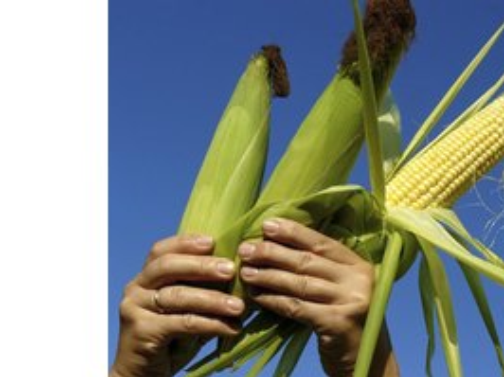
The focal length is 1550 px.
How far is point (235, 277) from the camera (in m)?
1.170
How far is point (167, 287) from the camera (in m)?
1.173
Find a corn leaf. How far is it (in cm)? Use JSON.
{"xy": [474, 262], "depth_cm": 117.8}
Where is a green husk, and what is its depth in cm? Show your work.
Location: (234, 156)
Endpoints: (173, 353), (271, 46)
Span in pixels = √((271 - 173)² + (353 - 46)²) = 322 px
True span ≈ 24.9 cm
Depth = focal length · true span / span in pixels = 1550 · 24.9 / 322 = 119.9 cm
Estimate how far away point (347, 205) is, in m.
1.184
